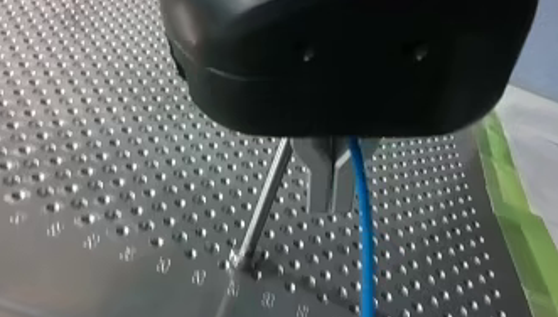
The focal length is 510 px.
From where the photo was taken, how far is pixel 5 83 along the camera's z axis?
0.38 metres

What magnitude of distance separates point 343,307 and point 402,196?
0.15 m

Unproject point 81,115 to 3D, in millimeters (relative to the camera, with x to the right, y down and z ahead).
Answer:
(-141, -31, 373)

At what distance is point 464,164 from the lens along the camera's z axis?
0.51 m

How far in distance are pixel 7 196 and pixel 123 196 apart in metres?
0.06

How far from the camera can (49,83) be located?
1.310ft

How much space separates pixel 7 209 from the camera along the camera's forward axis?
0.28 meters

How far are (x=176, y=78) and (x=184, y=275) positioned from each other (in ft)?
0.78

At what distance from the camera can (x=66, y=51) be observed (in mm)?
451

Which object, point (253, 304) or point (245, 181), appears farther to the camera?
point (245, 181)

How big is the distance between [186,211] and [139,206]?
2.8 cm

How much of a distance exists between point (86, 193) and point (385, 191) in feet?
0.75

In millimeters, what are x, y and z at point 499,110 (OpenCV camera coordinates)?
(297, -64, 687)

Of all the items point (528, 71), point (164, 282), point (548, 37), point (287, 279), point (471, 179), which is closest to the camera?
point (164, 282)

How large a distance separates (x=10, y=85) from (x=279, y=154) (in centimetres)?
23.5

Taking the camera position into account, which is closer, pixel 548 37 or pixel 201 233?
pixel 201 233

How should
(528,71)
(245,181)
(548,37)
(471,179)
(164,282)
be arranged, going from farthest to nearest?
(548,37) → (528,71) → (471,179) → (245,181) → (164,282)

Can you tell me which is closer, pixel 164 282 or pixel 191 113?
pixel 164 282

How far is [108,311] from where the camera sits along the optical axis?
0.795 ft

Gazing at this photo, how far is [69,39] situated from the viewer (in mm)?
468

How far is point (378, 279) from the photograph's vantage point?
319 mm

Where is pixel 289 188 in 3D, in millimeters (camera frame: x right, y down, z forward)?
(7, 22, 375)

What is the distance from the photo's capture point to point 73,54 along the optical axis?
445mm
